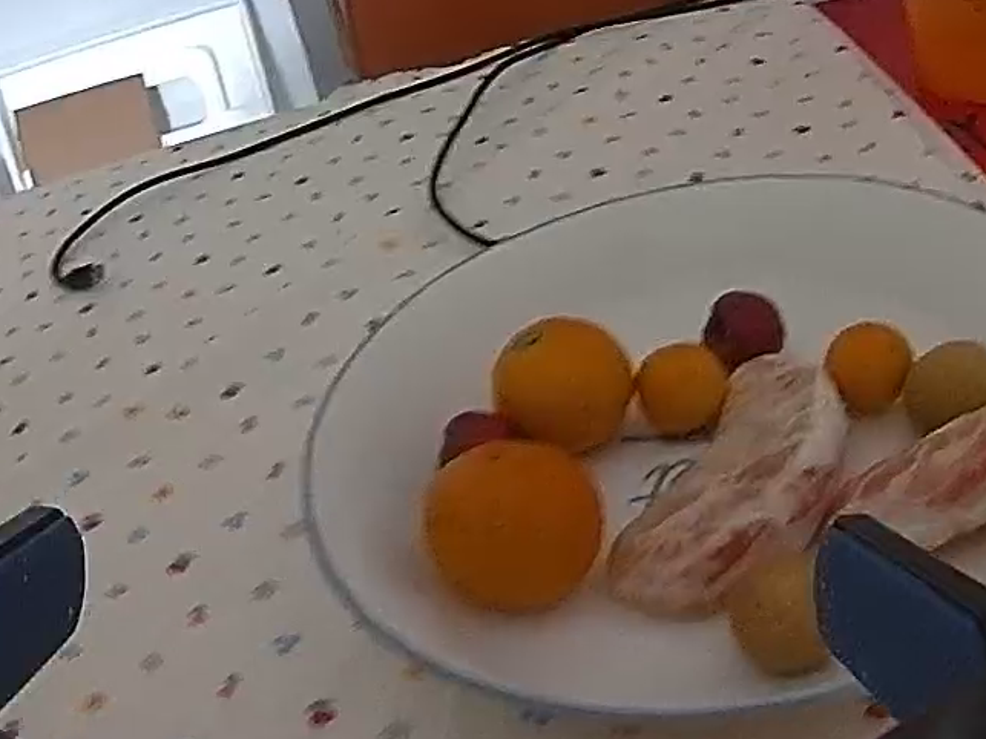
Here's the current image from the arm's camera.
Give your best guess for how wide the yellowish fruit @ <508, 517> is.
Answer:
4.1 centimeters
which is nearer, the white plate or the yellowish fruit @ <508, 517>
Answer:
the yellowish fruit
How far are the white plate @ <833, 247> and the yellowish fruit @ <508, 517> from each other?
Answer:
14.5 centimeters
